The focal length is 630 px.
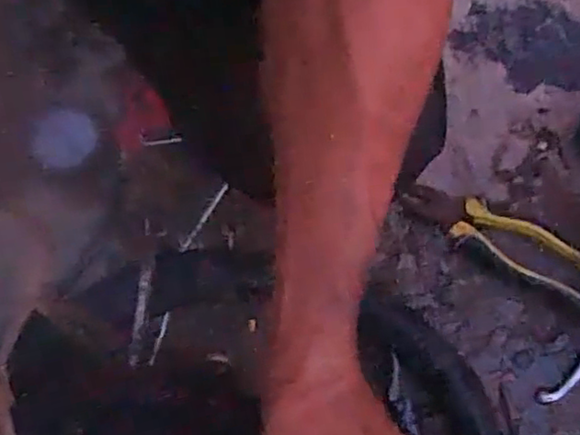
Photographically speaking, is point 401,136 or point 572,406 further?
point 572,406

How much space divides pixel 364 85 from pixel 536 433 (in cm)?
36.1

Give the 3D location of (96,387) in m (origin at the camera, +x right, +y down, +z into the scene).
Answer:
(-0.156, 0.139, 0.519)

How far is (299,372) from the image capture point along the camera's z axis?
0.310m

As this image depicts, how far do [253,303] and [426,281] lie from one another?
154 millimetres

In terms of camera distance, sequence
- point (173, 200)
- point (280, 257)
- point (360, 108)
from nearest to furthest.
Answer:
point (360, 108)
point (280, 257)
point (173, 200)

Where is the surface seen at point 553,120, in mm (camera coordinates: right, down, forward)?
(249, -91, 590)

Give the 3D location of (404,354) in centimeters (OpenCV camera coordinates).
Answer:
(10.1, 12.0, 53.8)

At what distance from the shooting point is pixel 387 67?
0.971 ft

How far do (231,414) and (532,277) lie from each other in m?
0.281

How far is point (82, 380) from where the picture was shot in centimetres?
52.0

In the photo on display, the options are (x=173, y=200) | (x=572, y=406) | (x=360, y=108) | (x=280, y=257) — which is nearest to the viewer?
(x=360, y=108)

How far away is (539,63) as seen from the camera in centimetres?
61.6

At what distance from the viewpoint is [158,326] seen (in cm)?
54.8

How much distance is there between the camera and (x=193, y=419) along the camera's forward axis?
1.693ft

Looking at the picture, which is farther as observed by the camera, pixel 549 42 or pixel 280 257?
pixel 549 42

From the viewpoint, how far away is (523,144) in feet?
1.917

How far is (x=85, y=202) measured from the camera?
0.584m

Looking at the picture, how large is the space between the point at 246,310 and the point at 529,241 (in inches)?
9.92

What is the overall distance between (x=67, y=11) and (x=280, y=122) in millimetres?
388

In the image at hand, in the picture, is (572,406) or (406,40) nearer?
(406,40)

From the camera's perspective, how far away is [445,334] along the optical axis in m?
0.537

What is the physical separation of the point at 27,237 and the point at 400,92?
395 mm
